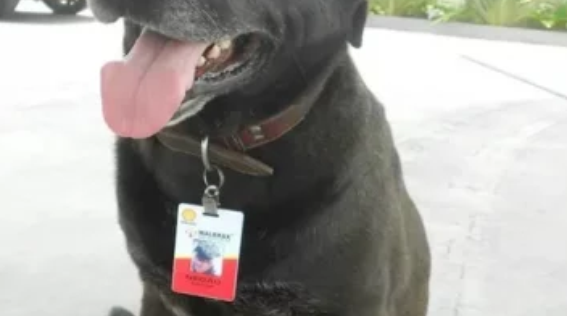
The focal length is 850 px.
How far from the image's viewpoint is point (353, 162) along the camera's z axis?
1.12m

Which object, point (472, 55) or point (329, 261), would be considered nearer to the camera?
point (329, 261)

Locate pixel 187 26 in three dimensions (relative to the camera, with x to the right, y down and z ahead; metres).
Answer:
(-0.11, -0.15, 0.99)

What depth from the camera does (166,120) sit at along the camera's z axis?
0.98 metres

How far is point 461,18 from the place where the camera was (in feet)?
19.0

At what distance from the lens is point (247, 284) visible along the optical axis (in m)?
1.07

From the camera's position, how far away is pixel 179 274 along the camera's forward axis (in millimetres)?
1053

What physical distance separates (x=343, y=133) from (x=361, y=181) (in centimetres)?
7

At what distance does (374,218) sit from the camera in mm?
1111

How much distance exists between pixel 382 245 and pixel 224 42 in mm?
331

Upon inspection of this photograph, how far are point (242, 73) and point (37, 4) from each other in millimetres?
6621

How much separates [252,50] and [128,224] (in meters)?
0.28

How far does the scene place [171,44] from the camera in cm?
105

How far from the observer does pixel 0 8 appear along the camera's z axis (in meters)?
6.21

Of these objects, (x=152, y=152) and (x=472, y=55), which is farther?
(x=472, y=55)

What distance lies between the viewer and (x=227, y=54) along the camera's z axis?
1080 millimetres

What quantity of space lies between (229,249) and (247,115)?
6.8 inches

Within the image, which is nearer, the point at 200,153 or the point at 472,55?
the point at 200,153

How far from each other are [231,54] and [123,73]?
0.46 feet

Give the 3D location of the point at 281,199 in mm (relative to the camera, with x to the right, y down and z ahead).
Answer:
(-3, 52, 1088)

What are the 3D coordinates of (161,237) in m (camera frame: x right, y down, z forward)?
(-0.16, 0.10, 1.09)
